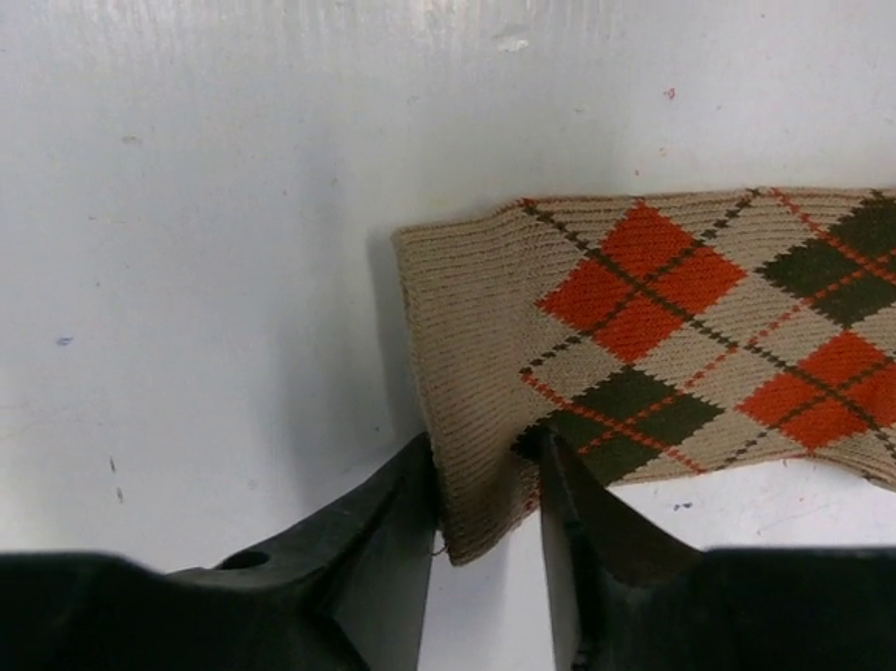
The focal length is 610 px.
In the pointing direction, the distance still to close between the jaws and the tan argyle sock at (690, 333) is 20 millimeters.
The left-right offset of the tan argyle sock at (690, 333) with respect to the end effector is 49 millimeters right.
